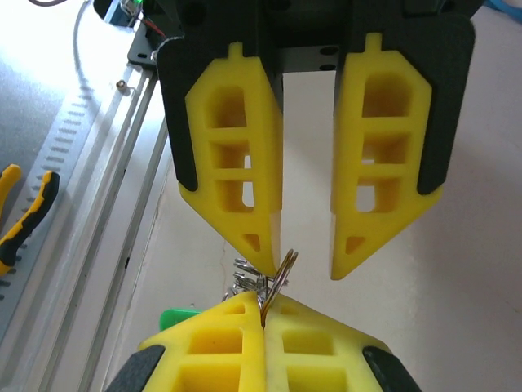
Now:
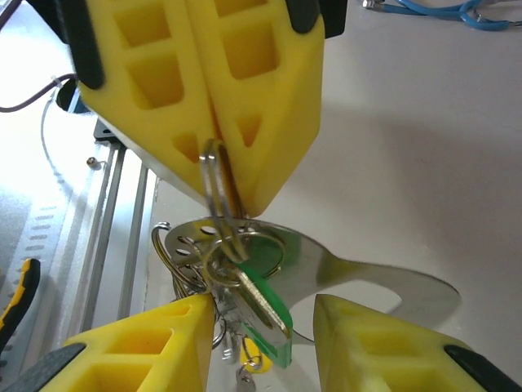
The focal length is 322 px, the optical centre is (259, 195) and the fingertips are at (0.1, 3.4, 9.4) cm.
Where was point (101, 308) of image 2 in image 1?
[109, 233]
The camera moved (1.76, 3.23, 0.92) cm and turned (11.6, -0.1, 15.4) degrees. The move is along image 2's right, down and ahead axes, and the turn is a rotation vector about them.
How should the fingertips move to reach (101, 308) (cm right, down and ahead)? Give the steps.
Match in image 1: (109, 233)
Lens distortion: small
Without the rotation = (109, 233) rotated by (-11.6, 0.1, -15.4) degrees = (126, 343)
Shift in y = 343 - 308 = 35 px
Pixels from centre = 343 - 195 = 148 px
Depth = (focal length * move down - pixels from centre * move ahead) / shift = (322 * 3.23 - 148 * 0.92) / 35 = (1040.06 - 136.16) / 35 = 903.9 / 35 = 25.8 cm
Right of the camera = (x - centre x) * depth / focal length = (101 - 259) * 25.8 / 322 = -12.7 cm
Down from the camera = (y - centre y) * depth / focal length = (308 - 195) * 25.8 / 322 = 9.1 cm
Offset = (right, down, depth) - fingertips = (-12.7, 9.1, 25.8) - (0.1, 3.4, 9.4) = (-12.8, 5.7, 16.4) cm
Between the fingers? no
